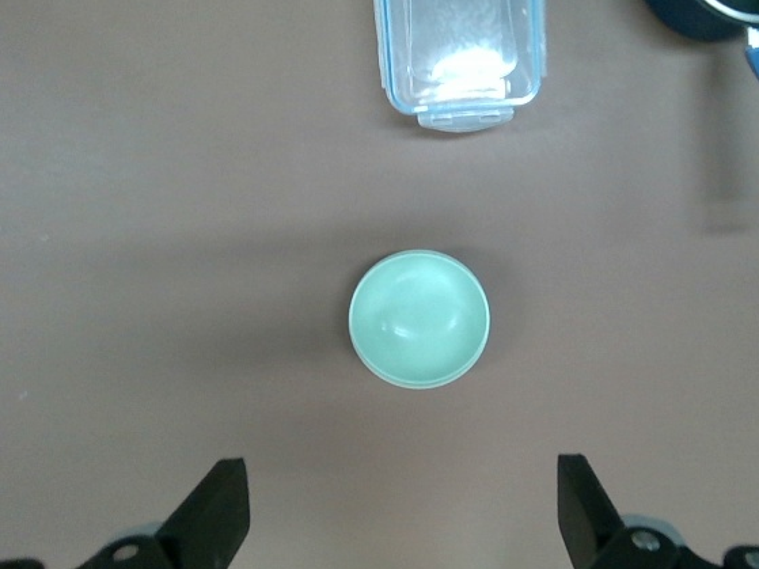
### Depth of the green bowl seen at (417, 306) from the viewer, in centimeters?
It's 54.2 centimeters away.

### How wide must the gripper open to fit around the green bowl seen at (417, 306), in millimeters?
The green bowl seen at (417, 306): about 139 millimeters.

